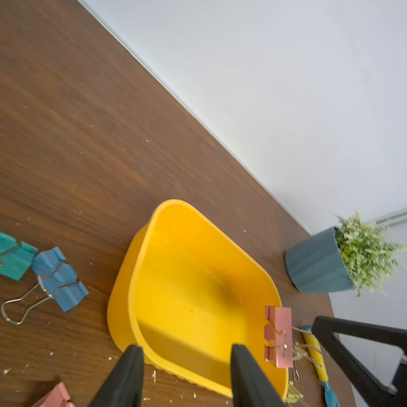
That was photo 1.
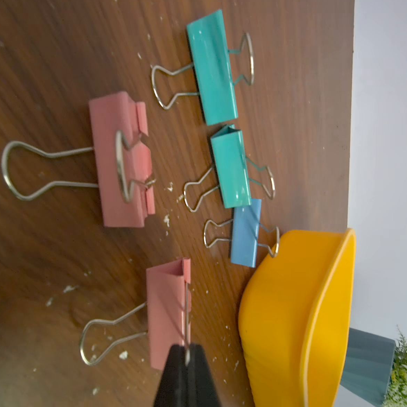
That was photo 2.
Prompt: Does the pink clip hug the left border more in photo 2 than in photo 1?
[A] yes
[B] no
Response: A

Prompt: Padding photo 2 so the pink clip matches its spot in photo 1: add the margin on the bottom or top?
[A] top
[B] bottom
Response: A

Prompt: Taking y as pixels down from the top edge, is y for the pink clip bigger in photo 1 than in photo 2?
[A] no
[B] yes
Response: B

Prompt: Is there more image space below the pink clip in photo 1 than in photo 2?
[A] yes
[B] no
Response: B

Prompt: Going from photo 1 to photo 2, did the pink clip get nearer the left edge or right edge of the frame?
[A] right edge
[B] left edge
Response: B

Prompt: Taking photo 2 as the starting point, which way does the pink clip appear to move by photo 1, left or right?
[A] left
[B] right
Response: B

